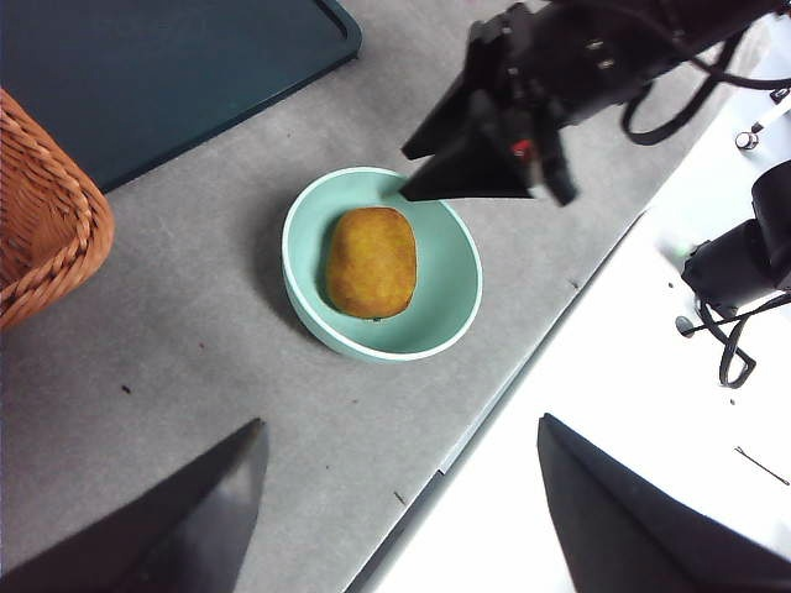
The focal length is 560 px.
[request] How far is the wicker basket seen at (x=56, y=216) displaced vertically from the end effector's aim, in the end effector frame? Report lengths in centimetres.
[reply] up 1.5
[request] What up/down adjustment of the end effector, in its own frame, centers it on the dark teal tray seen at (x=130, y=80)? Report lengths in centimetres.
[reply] up 7.4
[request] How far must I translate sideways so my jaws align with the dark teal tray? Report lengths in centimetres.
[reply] left 17.3
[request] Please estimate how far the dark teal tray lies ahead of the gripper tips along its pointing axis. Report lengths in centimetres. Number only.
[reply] 27.3
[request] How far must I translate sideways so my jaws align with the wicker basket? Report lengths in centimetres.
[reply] left 16.1
